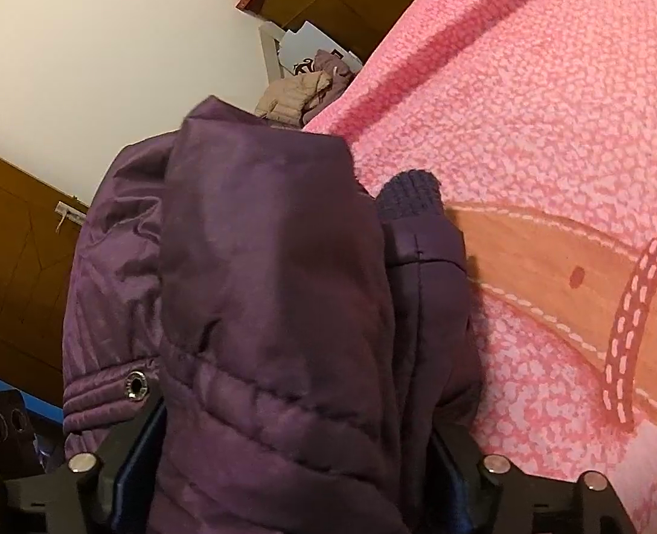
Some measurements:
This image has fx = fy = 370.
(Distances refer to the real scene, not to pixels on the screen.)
Q1. Give me the direct distance from the spot at column 241, row 284 to the spot at column 300, row 203.
A1. I get 22 millimeters.

Q2. How far is the spot at column 118, row 482 from where the picture was taken?
A2. Close to 63 millimeters.

Q3. What's the camera's distance to the spot at column 241, row 284?
A3. Around 76 millimeters.

Q4. What is the true 3D distance from the spot at column 118, row 482 to the spot at column 9, row 212?
A4. Roughly 1738 millimeters.

Q5. How far does the spot at column 340, row 75 sit from the spot at column 310, row 250?
A5. Around 1536 millimeters, point to point.

Q6. What's the z-distance of the spot at column 310, row 250 from the camera?
A6. Depth: 80 millimeters.

Q7. Depth check: which is nearer the camera, the spot at column 300, row 203 or the spot at column 340, row 75?
A7. I'd say the spot at column 300, row 203.

